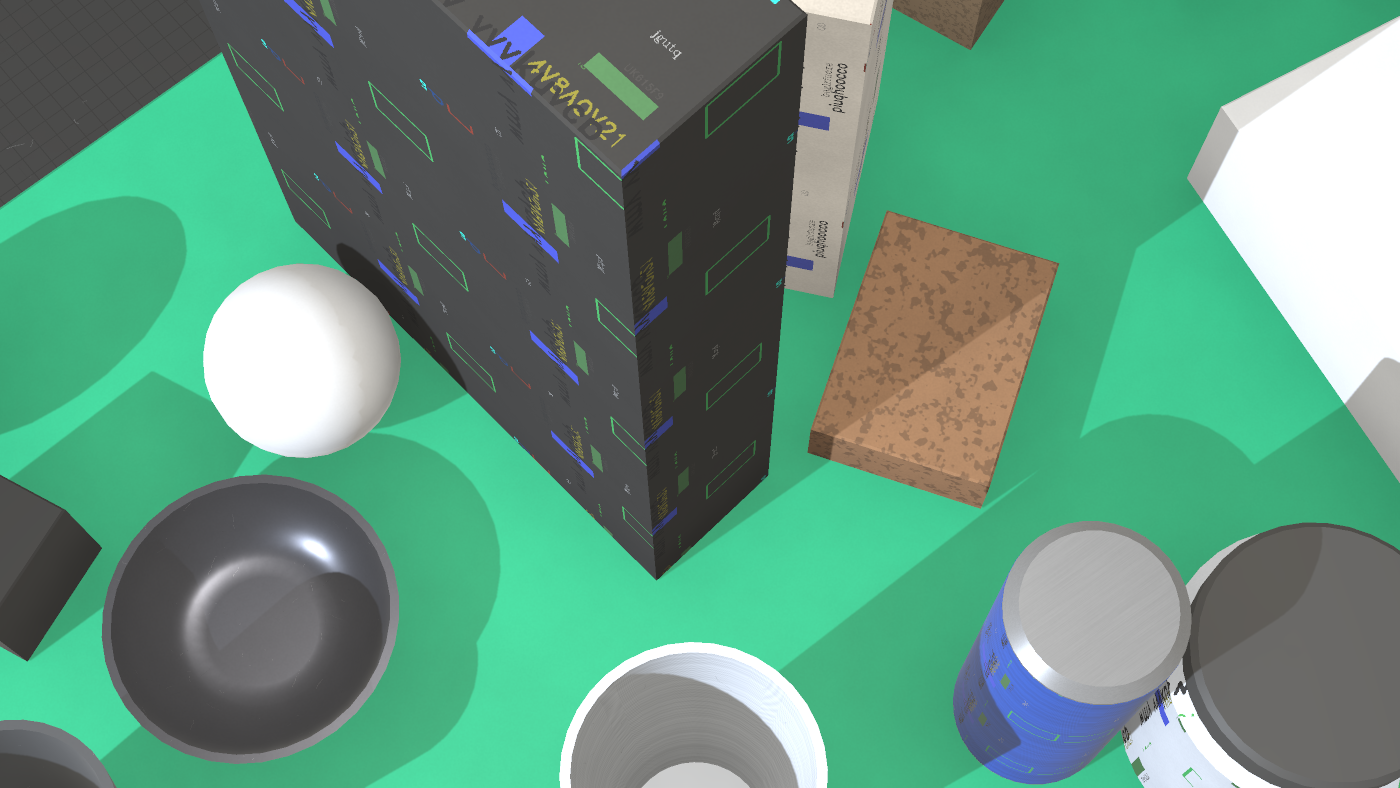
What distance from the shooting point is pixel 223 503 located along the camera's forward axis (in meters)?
0.712

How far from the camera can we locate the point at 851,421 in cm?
71.3

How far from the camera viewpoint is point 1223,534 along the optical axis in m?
0.726

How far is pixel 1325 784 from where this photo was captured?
595mm

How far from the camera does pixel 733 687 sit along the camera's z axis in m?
0.617

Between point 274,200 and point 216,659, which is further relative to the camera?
point 274,200

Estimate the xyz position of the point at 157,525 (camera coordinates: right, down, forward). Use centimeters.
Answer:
(-18.4, 4.5, 70.3)

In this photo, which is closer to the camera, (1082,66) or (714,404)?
(714,404)

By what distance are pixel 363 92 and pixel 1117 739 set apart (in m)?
0.339

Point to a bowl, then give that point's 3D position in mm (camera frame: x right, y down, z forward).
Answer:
(250, 619), at (-154, 77, 712)

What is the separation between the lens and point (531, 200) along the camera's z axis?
1.623 feet

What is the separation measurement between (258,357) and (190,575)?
8.7cm

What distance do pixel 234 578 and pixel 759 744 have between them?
19.8 cm

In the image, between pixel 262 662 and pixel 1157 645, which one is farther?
pixel 262 662

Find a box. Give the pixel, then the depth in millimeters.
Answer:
(558, 218), 488 millimeters

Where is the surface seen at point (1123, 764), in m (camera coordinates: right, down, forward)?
(0.142, 0.125, 0.697)

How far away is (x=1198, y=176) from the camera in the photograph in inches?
30.07

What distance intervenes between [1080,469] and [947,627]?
0.076 metres

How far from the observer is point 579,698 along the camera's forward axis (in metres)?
0.706
